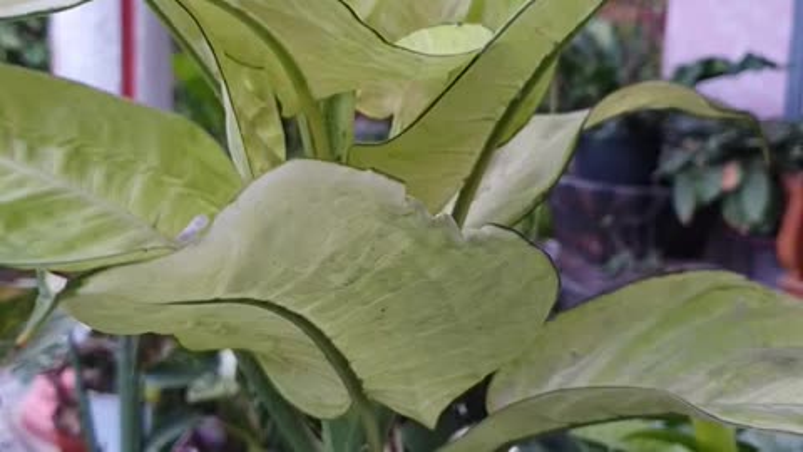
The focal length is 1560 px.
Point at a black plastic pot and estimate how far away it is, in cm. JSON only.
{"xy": [606, 218], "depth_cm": 436.6}
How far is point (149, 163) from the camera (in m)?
0.850
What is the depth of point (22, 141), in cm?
78.7
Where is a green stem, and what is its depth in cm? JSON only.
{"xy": [340, 123], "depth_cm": 86.3}
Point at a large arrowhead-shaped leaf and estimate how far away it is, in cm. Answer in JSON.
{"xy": [340, 292], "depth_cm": 71.3}
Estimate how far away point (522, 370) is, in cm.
87.3
